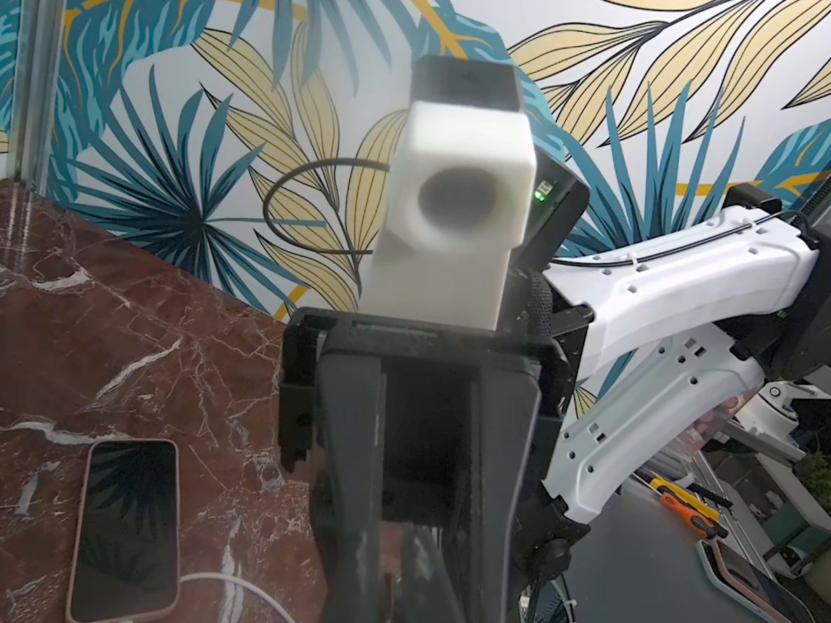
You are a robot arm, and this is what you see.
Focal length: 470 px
1. What is the longest dimension of the phone at column 127, row 563, in cm? Roughly is fine.
14cm
2. What is the distance between the camera and the phone at column 127, row 563, in cm? Roughly is fine.
37cm
